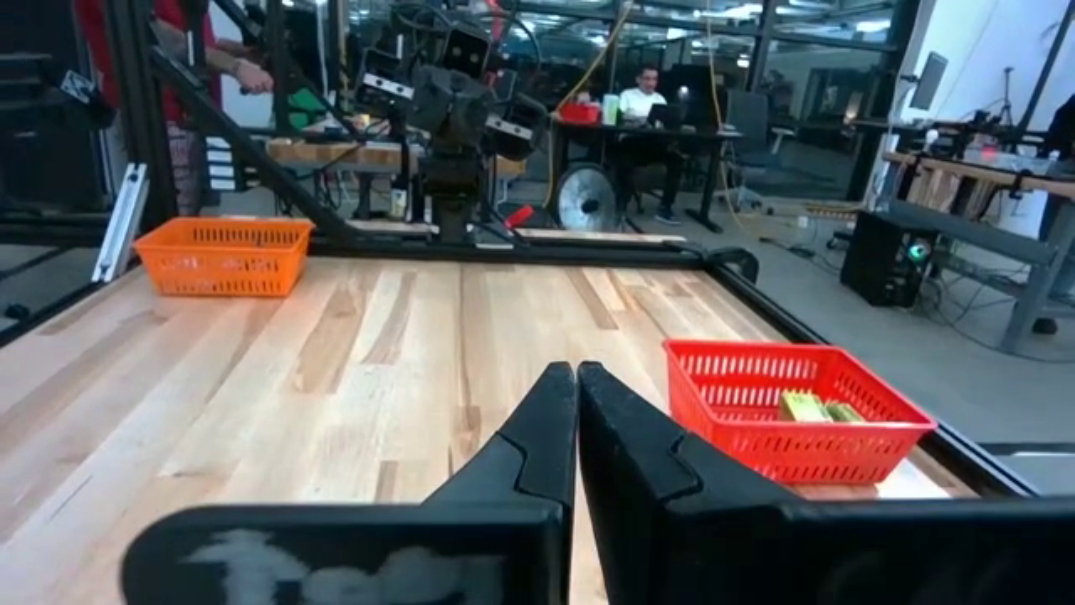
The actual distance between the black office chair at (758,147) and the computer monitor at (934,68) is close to 1.267 metres.
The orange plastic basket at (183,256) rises 0.055 metres from the table.
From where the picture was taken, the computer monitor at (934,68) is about 3.833 metres away.
